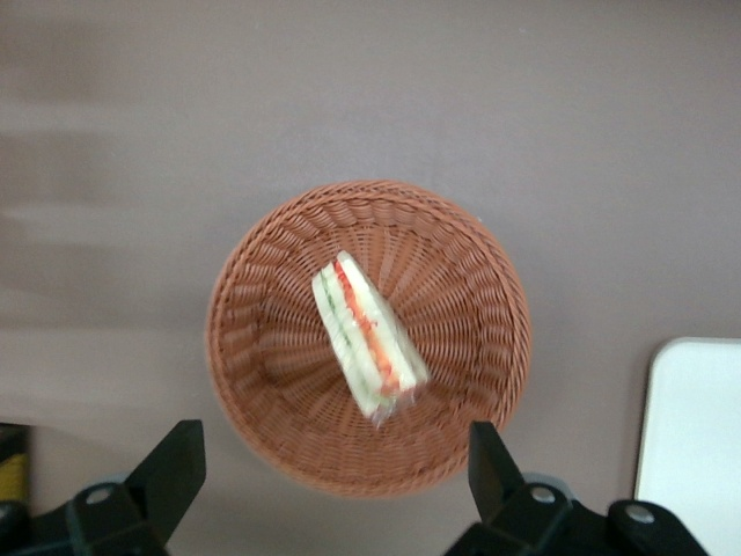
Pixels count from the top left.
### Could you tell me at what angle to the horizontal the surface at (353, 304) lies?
48 degrees

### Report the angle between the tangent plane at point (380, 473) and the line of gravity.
36 degrees

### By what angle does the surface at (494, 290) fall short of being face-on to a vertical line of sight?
65 degrees

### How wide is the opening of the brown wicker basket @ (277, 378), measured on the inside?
27.5cm

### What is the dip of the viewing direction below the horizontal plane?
84 degrees

